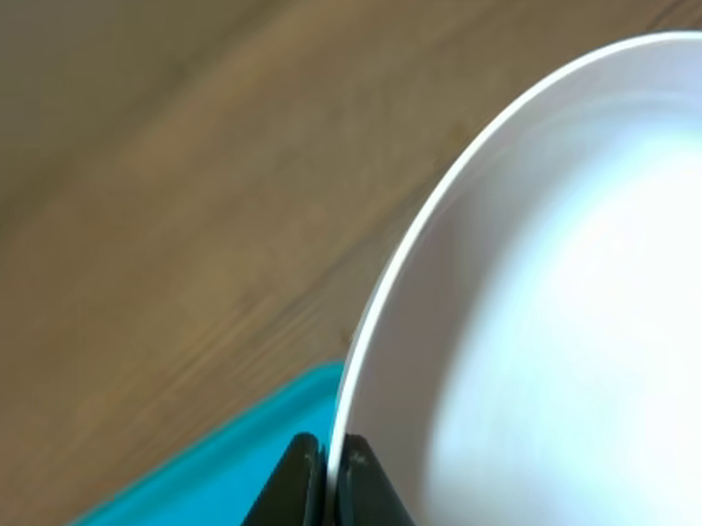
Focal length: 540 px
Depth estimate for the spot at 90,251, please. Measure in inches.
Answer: About 18.3 inches
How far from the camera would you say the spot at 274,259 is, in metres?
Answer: About 0.378 metres
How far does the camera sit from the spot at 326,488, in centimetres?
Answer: About 8.2 centimetres
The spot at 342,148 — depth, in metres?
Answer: About 0.395 metres
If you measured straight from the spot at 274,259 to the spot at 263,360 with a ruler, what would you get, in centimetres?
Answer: About 7.3 centimetres
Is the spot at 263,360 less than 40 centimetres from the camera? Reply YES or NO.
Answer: YES
